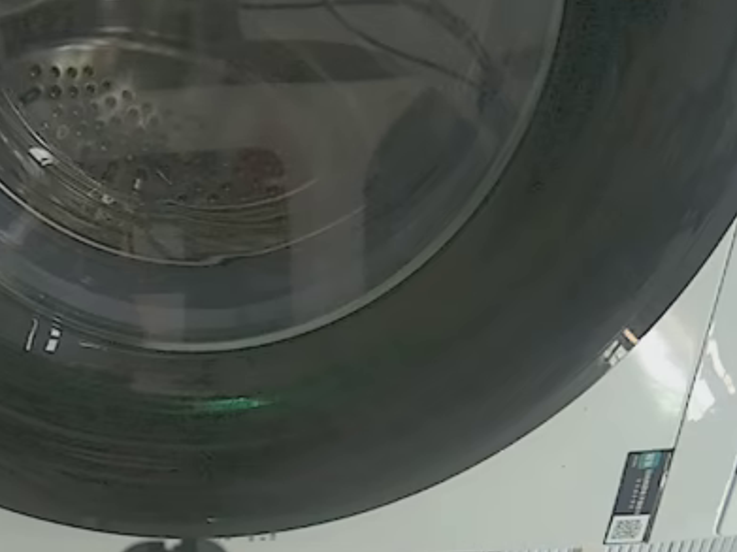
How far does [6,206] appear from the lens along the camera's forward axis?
457 mm

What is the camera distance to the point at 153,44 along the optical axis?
45.4 cm

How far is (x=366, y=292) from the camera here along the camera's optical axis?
45.9 centimetres

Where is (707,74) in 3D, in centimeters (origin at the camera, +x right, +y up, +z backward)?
(12.8, 7.4, -41.2)

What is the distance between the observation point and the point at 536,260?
445mm

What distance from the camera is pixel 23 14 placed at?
0.44m

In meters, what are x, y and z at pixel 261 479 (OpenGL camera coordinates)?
(-0.052, -0.103, -0.461)

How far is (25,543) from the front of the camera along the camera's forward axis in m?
0.51

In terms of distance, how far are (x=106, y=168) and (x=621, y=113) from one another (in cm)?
23.3

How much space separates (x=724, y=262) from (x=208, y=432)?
261 millimetres

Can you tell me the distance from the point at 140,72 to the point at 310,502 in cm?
22.7

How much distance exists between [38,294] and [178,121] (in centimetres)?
11.0

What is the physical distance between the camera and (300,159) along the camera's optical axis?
0.46 meters

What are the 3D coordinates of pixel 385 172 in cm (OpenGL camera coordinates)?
(0.7, 4.5, -45.5)

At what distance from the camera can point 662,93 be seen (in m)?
0.42

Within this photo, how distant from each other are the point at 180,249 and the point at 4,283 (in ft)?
0.30

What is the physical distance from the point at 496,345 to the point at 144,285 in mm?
177

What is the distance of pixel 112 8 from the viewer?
1.469ft
